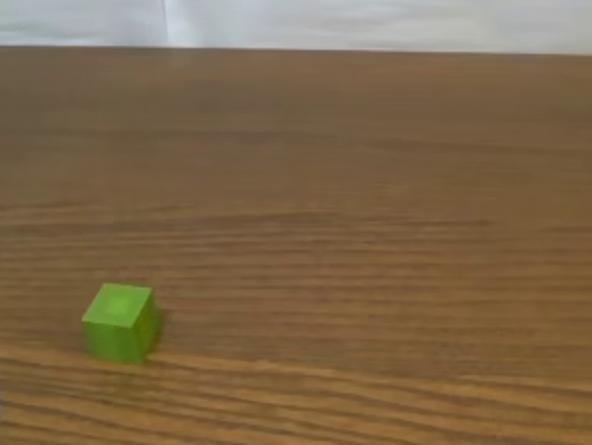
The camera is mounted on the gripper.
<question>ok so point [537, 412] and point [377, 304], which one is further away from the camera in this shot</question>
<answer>Point [377, 304].</answer>
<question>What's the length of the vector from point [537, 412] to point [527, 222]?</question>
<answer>5.7 in.</answer>
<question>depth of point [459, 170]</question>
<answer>17.9 in.</answer>
